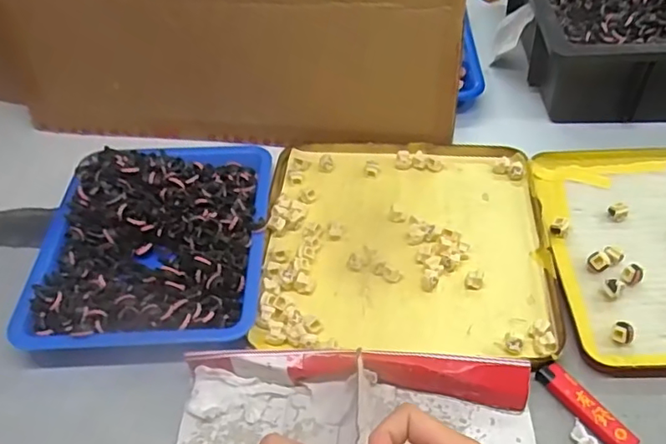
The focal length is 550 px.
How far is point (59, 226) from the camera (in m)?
0.446
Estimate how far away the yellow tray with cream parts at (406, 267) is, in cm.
48.5
